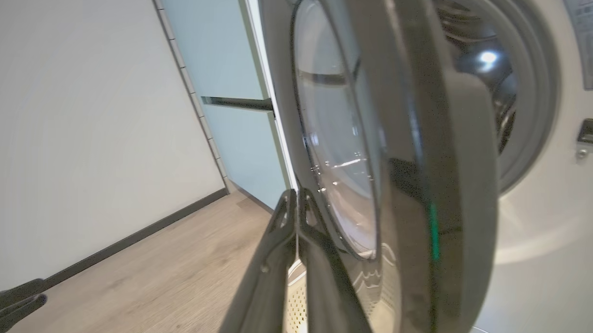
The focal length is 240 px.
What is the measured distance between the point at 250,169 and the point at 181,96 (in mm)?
424

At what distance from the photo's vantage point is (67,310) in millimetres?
771

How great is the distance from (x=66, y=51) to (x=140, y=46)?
22.2 cm

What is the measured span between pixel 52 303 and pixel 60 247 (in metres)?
0.20

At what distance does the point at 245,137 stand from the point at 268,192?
21.8 cm

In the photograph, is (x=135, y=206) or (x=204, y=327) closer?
(x=204, y=327)

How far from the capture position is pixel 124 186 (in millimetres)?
959

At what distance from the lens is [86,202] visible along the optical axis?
0.89m

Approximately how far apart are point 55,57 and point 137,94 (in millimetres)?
251

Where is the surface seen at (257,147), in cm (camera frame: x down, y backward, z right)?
(-6.1, -78.0, -13.0)

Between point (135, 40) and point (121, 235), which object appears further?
point (121, 235)

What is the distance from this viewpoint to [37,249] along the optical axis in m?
0.84

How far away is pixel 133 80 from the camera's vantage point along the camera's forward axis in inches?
33.98

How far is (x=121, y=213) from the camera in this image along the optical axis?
0.98 metres

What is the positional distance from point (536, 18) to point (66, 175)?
4.043ft

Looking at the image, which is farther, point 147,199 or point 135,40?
point 147,199

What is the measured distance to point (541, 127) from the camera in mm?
216

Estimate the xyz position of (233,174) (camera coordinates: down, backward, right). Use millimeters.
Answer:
(40, -1118, -296)

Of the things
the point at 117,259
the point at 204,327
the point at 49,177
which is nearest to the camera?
the point at 204,327

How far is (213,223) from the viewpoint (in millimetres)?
1077

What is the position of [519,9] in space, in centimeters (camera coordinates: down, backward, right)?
(-13.9, -19.3, 19.7)

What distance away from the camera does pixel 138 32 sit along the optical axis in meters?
0.83

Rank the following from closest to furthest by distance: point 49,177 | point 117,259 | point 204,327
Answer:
point 204,327
point 49,177
point 117,259
